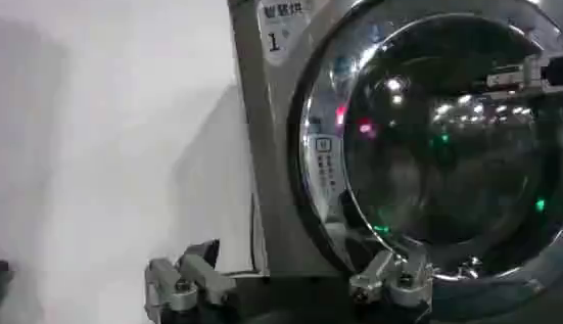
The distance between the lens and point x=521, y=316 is 602 mm.
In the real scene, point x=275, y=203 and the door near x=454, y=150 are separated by 349 mm, point to point.
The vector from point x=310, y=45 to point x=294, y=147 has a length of 187 mm.
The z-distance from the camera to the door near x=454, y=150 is 635 mm.
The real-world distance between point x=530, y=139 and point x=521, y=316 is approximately 316 mm.
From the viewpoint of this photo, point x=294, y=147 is 580 mm away.
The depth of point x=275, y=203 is 580 mm.
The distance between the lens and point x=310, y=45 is 607 mm.
